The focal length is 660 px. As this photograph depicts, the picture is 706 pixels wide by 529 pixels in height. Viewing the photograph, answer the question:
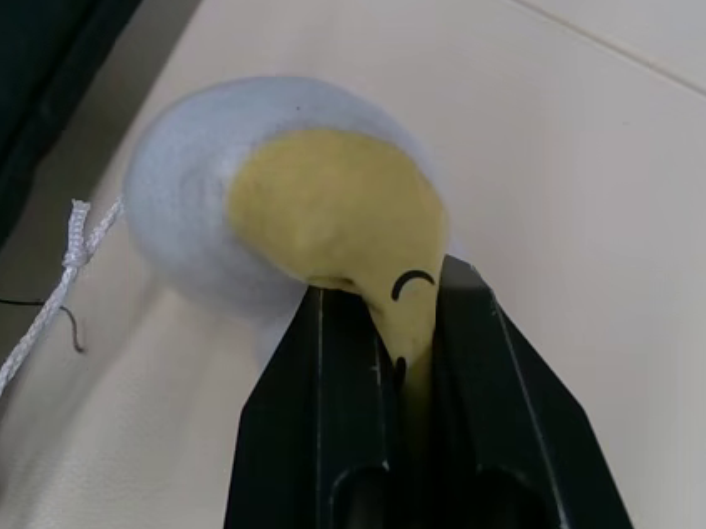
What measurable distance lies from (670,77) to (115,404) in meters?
0.167

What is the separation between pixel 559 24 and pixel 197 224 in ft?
0.442

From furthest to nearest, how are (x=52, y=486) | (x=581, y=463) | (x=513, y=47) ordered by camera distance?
(x=513, y=47)
(x=52, y=486)
(x=581, y=463)

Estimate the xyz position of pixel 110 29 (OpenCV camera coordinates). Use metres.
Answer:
(-0.046, -0.045, 0.120)

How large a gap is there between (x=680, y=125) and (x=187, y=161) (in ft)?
0.469

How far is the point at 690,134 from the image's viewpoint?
0.586 feet

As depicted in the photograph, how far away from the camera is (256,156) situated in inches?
3.19

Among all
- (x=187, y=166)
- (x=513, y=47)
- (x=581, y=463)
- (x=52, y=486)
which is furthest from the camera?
(x=513, y=47)

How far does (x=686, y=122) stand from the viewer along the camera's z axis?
0.589ft

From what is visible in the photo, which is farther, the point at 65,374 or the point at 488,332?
the point at 65,374

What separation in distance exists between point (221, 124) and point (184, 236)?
0.017m

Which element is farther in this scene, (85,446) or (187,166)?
(85,446)

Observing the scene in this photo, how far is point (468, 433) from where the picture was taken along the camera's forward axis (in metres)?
0.063

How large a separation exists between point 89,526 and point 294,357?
8.7cm

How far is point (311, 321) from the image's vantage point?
6.9 cm

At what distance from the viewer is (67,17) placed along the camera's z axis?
11.4cm

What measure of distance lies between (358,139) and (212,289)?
3.8 cm

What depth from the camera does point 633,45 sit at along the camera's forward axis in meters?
0.182

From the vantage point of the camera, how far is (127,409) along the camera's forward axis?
132mm

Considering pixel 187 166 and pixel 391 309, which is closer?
pixel 391 309

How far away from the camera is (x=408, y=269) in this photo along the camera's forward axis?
70 millimetres

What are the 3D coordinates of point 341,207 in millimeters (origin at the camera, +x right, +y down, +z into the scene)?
(-1, -6, 71)

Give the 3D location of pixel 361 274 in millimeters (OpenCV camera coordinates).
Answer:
(1, 1, 70)
